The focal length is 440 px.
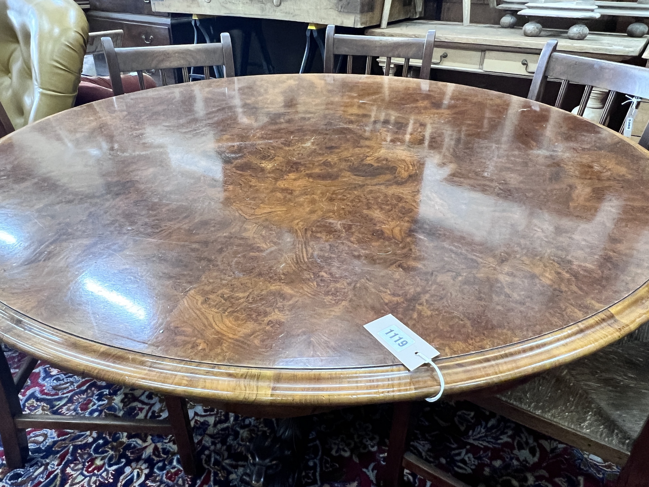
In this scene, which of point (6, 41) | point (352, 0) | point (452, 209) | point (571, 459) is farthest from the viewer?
point (352, 0)

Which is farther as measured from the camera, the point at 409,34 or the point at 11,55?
the point at 409,34

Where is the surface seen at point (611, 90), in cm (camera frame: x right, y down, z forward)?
(81, -43, 124)

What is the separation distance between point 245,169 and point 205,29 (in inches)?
102

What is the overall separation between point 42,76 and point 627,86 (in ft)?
6.39

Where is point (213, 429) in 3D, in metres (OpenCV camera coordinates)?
(-0.30, 0.51, 1.19)

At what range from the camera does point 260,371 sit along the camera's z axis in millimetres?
464

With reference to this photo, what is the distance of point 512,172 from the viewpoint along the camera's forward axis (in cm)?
89

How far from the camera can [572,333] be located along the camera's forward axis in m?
0.51

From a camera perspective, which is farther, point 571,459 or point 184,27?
point 184,27

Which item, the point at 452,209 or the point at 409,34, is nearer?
the point at 452,209

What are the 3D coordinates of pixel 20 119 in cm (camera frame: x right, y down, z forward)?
(-130, -53, 187)

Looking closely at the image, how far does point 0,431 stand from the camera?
1.03 m

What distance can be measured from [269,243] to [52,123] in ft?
2.57

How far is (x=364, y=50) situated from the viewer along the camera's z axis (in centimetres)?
168

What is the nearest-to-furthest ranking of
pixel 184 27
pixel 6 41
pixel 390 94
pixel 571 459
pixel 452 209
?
pixel 452 209 → pixel 571 459 → pixel 390 94 → pixel 6 41 → pixel 184 27

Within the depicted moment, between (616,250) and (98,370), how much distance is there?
706 mm

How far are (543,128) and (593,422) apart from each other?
0.71 meters

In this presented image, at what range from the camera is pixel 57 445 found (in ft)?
3.76

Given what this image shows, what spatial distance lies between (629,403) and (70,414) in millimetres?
1344

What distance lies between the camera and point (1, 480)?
106cm

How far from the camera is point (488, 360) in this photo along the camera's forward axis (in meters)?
0.48

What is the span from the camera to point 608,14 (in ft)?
7.05
